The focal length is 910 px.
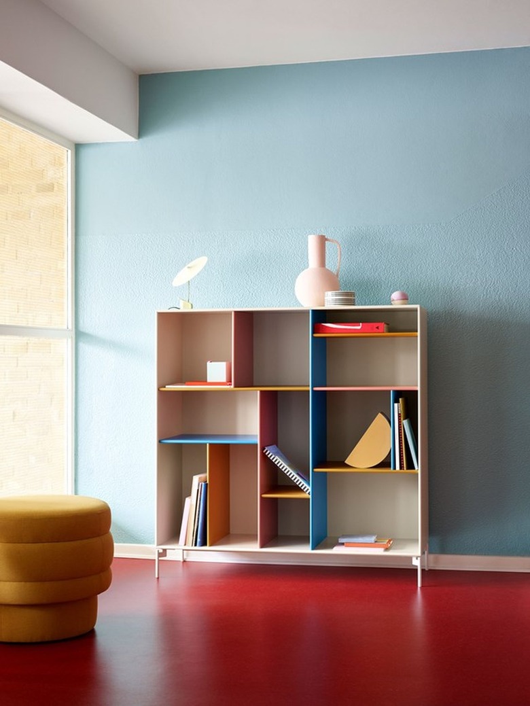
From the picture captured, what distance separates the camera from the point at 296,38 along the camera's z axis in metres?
5.19

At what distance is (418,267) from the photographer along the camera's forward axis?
5.40 meters

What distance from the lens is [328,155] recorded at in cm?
554

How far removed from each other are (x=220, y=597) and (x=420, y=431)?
54.5 inches

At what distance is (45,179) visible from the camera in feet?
18.6

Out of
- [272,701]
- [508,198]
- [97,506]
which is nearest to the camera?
[272,701]

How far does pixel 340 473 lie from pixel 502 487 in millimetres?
949

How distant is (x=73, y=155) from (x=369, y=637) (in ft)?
12.0

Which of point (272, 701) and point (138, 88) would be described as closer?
point (272, 701)

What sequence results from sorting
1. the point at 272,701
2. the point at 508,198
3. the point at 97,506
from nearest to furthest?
the point at 272,701
the point at 97,506
the point at 508,198

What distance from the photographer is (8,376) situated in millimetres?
5215

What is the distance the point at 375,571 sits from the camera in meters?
5.29

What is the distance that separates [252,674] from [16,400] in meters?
2.46

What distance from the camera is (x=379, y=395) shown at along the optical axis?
5.43 metres

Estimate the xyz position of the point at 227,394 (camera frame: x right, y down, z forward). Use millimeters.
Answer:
(-234, 258, 5660)

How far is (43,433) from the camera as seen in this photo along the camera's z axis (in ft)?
18.4

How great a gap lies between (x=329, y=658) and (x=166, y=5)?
3335 mm

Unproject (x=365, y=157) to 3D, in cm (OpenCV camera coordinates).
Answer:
(60, -117, 548)

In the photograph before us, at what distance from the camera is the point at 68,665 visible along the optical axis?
362 centimetres

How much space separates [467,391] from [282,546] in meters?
1.40

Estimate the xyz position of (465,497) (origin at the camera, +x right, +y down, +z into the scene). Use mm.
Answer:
(1168, 841, 5312)

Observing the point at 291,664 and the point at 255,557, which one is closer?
the point at 291,664

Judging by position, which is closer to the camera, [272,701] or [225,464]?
[272,701]
